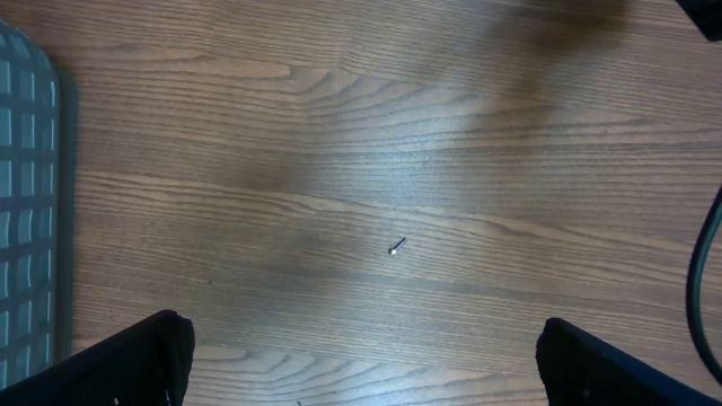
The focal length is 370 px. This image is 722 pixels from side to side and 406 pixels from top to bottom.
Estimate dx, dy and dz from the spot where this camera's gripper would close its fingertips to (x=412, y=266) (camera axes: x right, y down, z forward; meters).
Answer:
(0.051, 0.030, 0.277)

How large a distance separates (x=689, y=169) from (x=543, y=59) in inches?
7.71

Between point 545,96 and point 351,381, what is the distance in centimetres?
35.2

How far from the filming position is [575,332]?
83 millimetres

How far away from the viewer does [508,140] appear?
0.37 metres

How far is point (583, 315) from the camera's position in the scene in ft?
1.26

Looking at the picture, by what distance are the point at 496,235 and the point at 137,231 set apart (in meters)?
0.36

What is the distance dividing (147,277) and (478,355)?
13.64 inches

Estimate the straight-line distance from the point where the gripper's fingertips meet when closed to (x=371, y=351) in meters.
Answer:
0.30

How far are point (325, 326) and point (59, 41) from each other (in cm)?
37.5

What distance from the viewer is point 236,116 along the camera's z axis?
355 millimetres

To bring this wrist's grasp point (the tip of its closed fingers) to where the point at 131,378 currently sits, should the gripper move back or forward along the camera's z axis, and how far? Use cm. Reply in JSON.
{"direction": "back", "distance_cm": 2.0}

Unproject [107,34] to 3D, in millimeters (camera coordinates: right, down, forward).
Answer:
(-244, -162, 346)

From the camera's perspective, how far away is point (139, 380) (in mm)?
79

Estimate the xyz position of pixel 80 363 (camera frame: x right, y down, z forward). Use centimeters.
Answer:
(-5.0, 2.9, 6.5)

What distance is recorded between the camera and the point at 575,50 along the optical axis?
367 mm

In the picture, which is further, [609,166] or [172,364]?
[609,166]

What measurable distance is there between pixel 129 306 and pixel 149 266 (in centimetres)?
4.5

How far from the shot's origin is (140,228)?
35.7 centimetres

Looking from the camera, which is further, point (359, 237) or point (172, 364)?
point (359, 237)

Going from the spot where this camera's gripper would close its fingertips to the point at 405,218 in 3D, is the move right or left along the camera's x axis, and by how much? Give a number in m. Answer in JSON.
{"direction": "right", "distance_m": 0.043}

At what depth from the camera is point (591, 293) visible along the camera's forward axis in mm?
383

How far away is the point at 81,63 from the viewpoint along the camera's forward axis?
0.35m

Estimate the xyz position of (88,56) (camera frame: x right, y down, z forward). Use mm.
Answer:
(-262, -140, 346)
